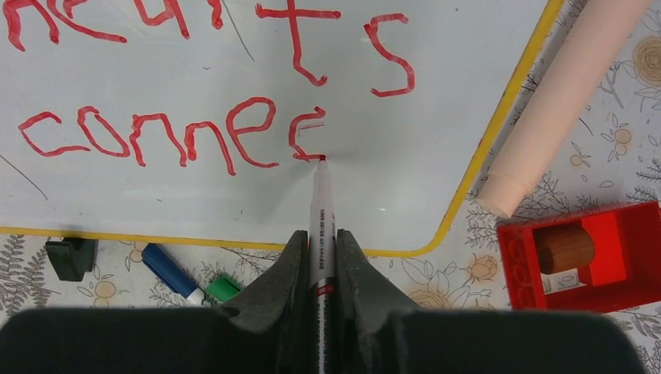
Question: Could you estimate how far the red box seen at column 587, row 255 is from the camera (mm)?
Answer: Depth: 247 mm.

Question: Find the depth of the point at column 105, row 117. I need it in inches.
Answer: About 6.9 in from the camera.

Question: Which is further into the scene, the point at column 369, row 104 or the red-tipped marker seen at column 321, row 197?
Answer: The point at column 369, row 104 lies farther out.

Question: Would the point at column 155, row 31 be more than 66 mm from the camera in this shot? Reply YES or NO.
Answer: YES

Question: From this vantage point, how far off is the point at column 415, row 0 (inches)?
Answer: The camera is 5.6 in from the point at column 415, row 0.

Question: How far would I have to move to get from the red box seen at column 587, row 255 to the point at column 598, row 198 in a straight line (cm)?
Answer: 6.0 cm or so.

